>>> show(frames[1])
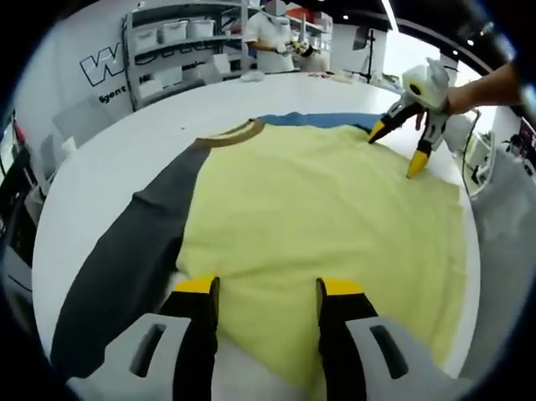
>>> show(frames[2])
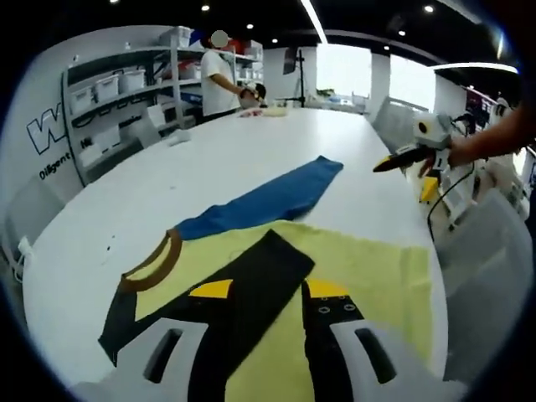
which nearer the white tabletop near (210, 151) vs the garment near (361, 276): the garment
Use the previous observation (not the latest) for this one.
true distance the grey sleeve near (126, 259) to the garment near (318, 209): 0.193 m
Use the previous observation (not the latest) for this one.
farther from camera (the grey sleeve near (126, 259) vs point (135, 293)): the grey sleeve near (126, 259)
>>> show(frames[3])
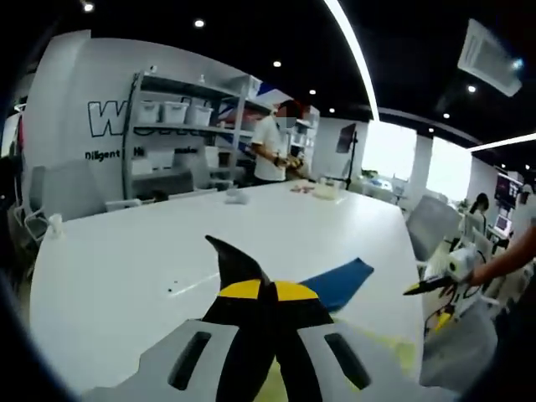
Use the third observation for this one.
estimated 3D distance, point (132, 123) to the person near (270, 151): 1.455 m
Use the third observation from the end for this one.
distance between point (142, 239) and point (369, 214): 0.225 m
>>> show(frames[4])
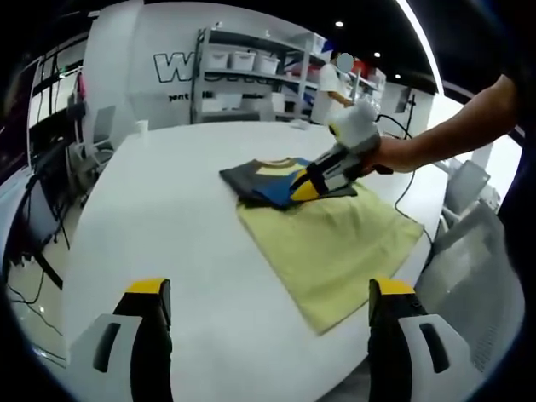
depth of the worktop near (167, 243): 0.226 m
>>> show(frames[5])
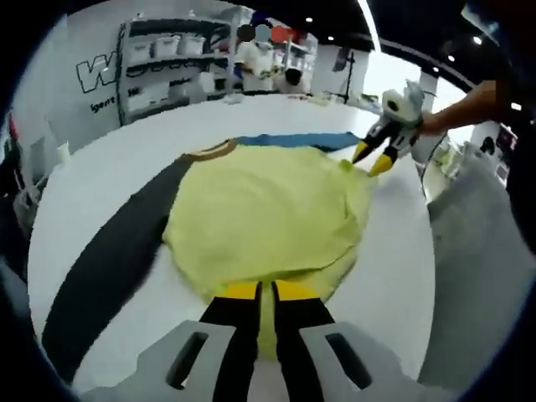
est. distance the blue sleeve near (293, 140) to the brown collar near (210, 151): 0.208 m
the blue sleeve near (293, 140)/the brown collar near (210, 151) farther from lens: the blue sleeve
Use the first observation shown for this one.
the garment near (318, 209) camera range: 0.165 m
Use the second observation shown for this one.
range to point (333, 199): 0.345 m
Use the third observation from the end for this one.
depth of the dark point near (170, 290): 0.323 m
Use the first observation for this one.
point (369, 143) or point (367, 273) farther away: point (369, 143)
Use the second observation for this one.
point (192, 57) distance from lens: 2.116 m
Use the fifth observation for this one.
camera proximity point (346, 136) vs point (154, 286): point (154, 286)
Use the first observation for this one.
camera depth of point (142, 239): 0.134 m
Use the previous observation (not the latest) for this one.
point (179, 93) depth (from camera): 2.013 m
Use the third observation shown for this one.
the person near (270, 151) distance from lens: 1.689 m
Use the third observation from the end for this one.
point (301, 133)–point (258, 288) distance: 4.392 m
